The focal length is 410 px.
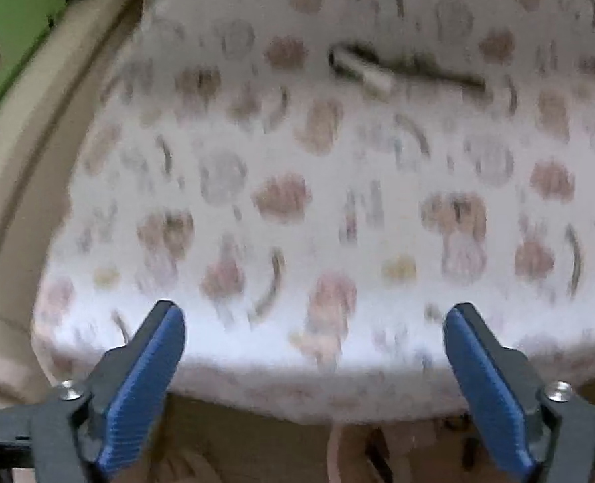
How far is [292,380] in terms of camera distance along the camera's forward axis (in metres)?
0.203

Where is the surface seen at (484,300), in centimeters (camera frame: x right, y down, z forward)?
(9.6, 3.2, 19.5)

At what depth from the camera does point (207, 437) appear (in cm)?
57.4

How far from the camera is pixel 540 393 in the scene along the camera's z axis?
2.79 inches

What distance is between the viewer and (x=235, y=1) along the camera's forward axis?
25.2cm

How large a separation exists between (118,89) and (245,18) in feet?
0.403

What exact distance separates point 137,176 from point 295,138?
113mm

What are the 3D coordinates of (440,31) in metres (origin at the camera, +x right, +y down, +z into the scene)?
(0.109, -0.158, 0.269)

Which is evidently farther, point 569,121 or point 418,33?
point 418,33

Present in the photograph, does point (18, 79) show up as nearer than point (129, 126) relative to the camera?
No

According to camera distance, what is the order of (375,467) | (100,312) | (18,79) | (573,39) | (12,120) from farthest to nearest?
(375,467) > (18,79) > (12,120) > (573,39) > (100,312)

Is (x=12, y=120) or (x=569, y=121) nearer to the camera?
(x=569, y=121)

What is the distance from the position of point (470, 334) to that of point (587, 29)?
31.3cm

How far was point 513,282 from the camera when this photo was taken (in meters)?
0.196

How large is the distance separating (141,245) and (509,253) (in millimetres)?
214

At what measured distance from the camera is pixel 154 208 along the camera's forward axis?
25.2 centimetres

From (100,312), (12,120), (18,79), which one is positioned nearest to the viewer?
(100,312)

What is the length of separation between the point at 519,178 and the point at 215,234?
18.8 centimetres

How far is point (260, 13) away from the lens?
26.4 cm

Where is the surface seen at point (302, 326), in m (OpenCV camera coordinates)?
(0.003, 0.043, 0.203)

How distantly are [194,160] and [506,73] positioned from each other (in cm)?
24.3

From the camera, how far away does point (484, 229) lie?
213 mm

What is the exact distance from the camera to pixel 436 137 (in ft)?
0.815
